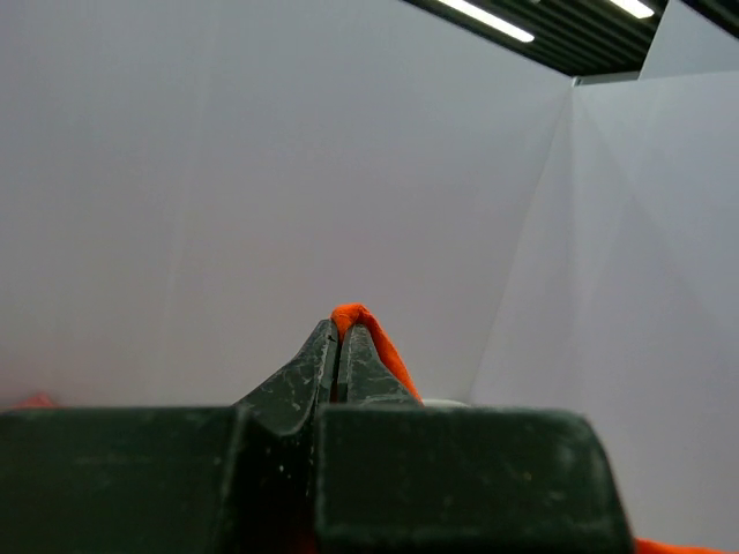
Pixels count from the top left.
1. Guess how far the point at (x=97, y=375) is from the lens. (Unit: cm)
87.7 cm
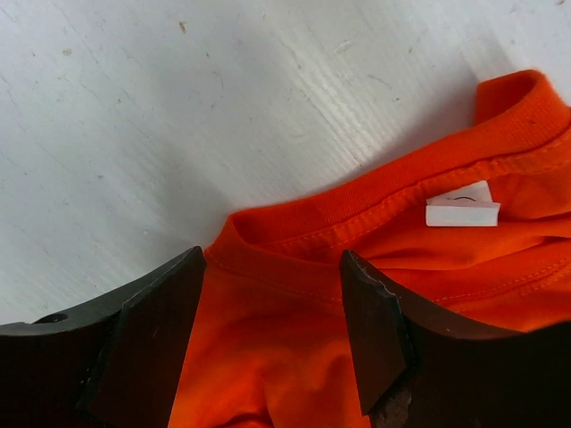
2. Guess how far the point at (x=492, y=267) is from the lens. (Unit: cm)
15.0 cm
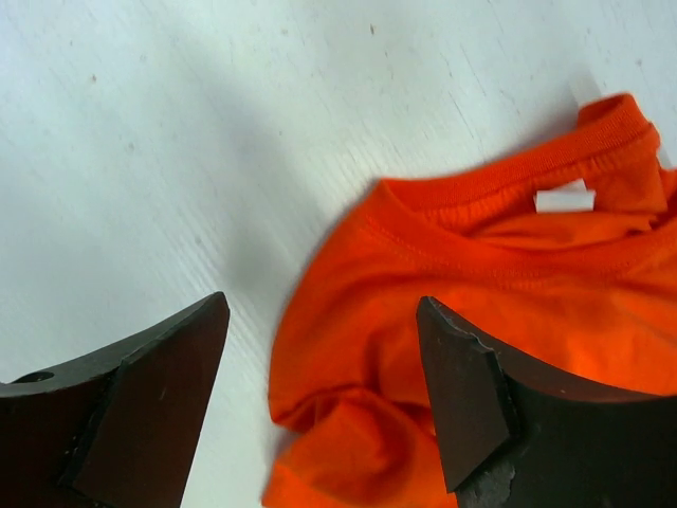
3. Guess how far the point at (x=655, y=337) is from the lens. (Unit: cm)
19.6 cm
